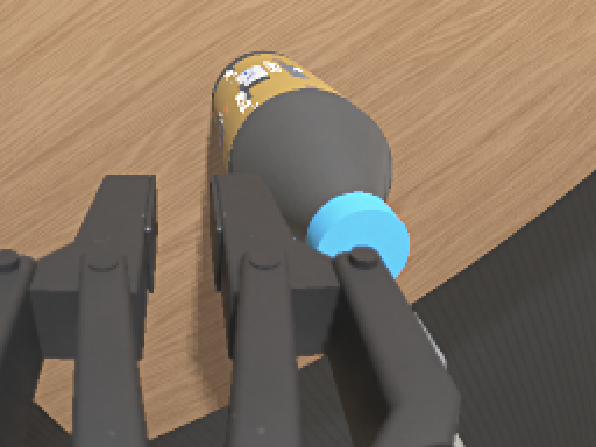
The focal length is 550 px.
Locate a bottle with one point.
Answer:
(310, 154)

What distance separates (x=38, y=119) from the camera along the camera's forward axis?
0.321 metres

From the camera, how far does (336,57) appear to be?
345 mm

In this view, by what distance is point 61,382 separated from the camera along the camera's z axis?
41.5 centimetres

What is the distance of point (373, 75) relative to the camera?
35.6cm

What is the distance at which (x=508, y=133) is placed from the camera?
39.9cm

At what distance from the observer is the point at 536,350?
1672mm

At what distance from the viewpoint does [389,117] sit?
371 mm
